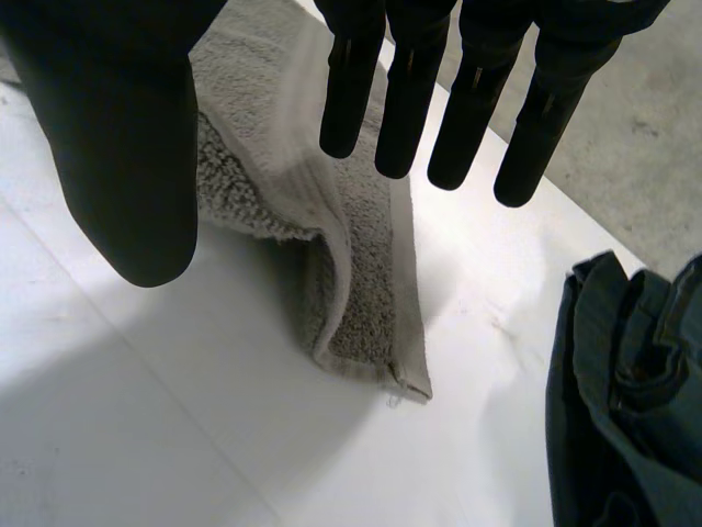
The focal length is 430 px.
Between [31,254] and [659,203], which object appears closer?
[31,254]

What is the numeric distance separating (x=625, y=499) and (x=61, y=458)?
0.17 meters

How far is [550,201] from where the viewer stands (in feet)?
1.46

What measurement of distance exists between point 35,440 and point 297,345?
0.235 feet

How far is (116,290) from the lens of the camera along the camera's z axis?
0.398 feet

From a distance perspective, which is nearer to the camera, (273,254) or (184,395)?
(184,395)

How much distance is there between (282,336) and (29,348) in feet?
0.22

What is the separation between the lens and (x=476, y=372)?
0.608 feet

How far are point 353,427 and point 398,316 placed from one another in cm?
5.4

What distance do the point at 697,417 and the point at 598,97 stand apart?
431 millimetres

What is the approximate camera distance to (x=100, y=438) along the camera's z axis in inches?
3.91

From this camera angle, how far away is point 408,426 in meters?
0.15

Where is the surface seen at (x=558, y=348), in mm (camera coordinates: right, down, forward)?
(115, 48, 234)

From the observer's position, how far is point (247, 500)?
4.22 inches

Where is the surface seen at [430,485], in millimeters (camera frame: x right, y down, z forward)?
(27, 72, 137)

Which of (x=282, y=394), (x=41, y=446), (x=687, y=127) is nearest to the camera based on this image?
(x=41, y=446)

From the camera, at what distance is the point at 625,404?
7.62 inches

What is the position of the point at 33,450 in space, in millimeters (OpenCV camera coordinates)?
(-68, 41, 92)

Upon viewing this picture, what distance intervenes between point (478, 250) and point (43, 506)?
9.10 inches

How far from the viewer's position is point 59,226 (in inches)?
4.88

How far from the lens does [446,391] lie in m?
0.17

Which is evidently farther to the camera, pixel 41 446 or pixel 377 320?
pixel 377 320

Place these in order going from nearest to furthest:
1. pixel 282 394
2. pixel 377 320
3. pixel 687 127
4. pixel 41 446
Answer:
1. pixel 41 446
2. pixel 282 394
3. pixel 377 320
4. pixel 687 127
